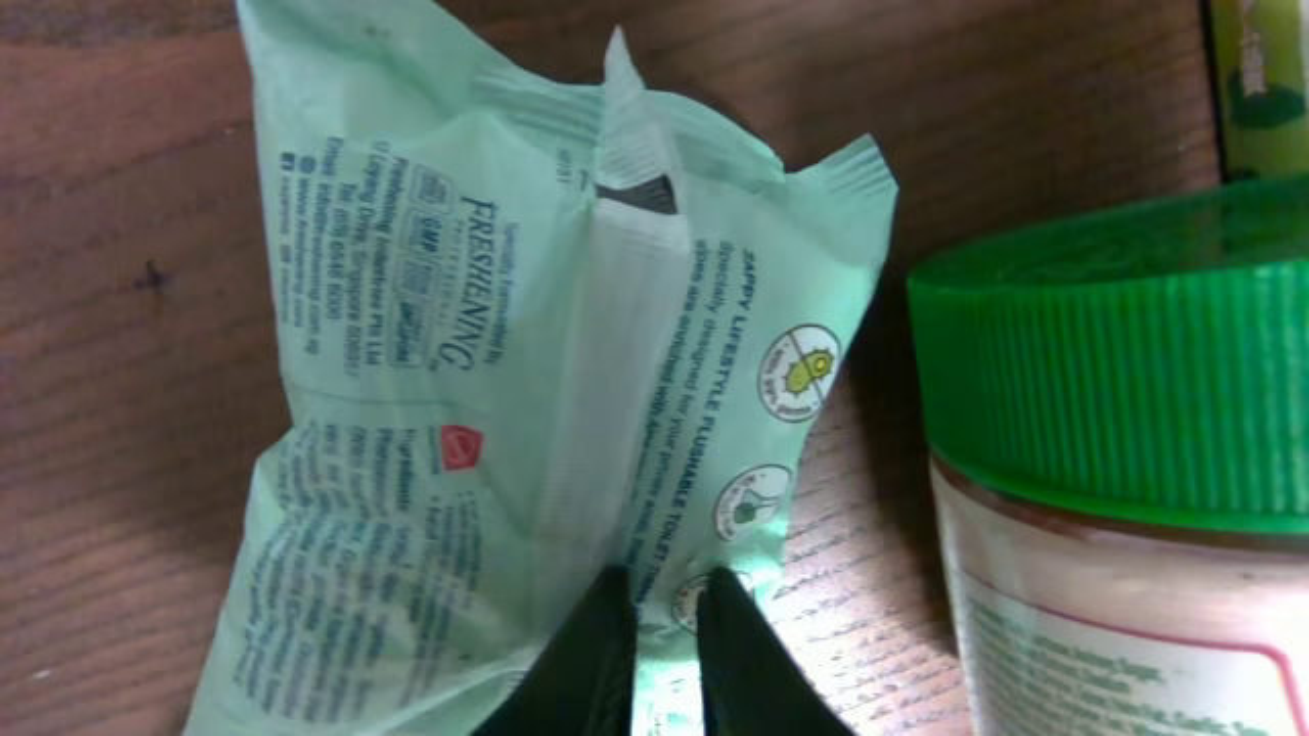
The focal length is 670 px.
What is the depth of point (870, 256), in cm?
9.3
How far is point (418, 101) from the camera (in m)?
0.086
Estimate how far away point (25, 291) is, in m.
0.091
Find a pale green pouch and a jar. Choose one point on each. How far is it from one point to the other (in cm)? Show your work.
Pale green pouch: pixel (575, 293), depth ≈ 8.7 cm
Jar: pixel (1111, 324), depth ≈ 5.7 cm
Difference in the image plane ≈ 5.0 cm
Depth difference = 8.7 - 5.7 = 3.0 cm
Distance = sqrt(difference in the image plane^2 + depth difference^2) = sqrt(5.0^2 + 3.0^2) = 5.8 cm
